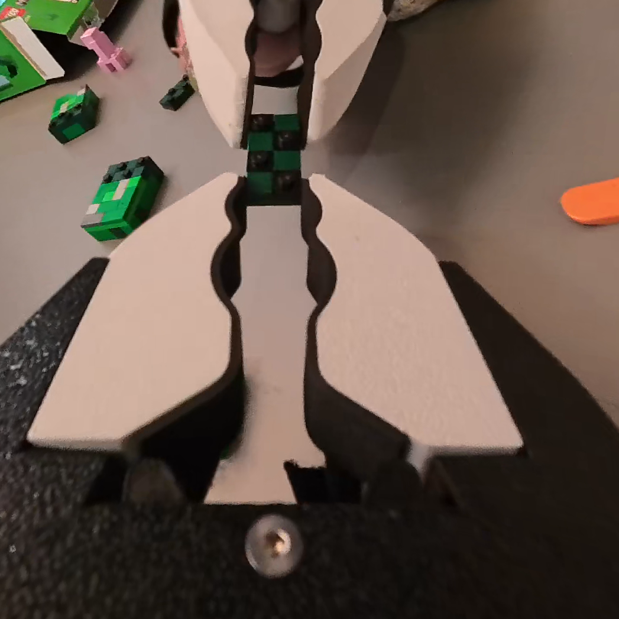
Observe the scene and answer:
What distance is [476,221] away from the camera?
0.624 feet

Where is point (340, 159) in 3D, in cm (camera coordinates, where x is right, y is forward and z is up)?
(1.5, 23.3, 7.7)

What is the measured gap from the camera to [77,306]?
0.082 metres

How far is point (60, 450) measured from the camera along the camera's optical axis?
0.065m

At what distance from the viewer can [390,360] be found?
7.9 centimetres

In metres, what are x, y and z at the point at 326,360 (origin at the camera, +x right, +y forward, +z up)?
(0.002, 0.078, -0.007)

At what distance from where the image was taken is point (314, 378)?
7.6cm

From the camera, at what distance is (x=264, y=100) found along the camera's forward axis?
0.933 ft

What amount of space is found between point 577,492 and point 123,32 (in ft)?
1.749

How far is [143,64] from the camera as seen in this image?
0.379 meters

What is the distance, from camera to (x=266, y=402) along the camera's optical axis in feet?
0.613

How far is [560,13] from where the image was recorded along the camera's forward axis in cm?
22.7

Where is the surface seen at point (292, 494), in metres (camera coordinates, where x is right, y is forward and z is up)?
(-0.007, 0.169, -0.057)

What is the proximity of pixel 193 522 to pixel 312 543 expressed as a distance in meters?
0.013
